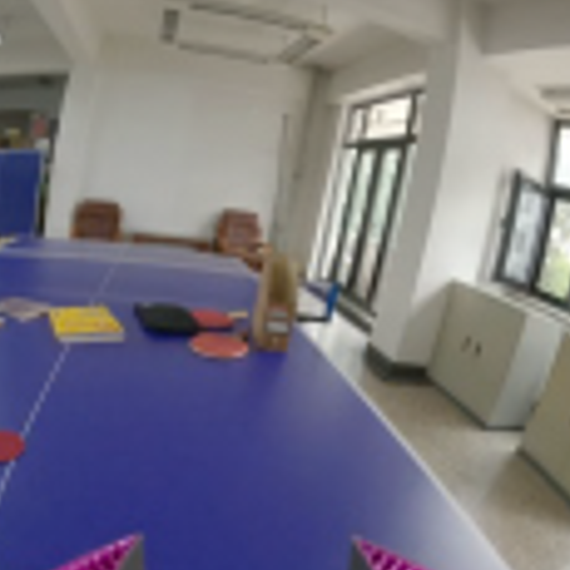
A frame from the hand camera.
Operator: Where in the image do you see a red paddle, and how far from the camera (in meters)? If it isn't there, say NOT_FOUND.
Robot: (2, 448), 0.5 meters
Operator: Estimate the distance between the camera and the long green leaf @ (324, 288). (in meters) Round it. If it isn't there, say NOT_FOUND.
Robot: NOT_FOUND
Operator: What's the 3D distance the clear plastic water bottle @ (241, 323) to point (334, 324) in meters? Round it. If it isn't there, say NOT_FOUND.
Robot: NOT_FOUND
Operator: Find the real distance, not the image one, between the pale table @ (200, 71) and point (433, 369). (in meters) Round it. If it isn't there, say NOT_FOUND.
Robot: NOT_FOUND
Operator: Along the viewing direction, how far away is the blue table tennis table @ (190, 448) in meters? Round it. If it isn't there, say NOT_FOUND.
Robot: 0.7 meters
